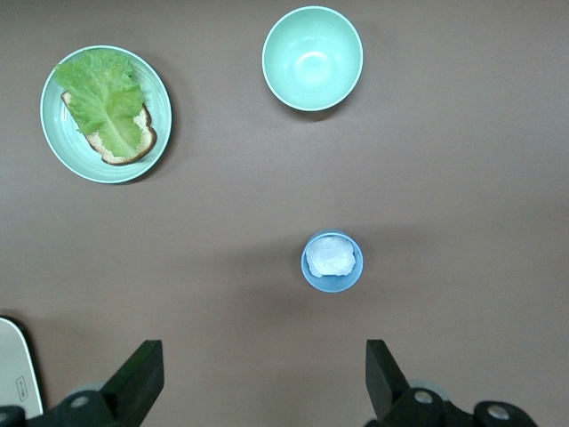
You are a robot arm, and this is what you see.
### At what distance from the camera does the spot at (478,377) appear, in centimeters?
55.7

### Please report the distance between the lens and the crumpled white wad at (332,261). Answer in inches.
19.0

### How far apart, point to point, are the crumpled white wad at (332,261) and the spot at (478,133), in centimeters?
29.1

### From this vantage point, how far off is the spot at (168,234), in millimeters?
550

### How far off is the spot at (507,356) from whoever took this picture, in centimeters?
55.0

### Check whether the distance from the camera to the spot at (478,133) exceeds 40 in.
No.

